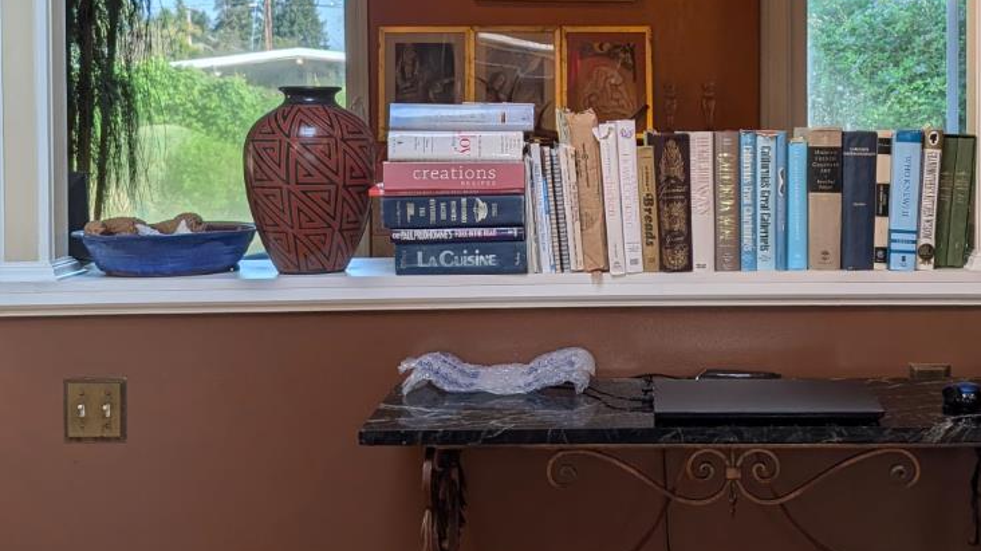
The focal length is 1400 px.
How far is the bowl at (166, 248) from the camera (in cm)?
263.0
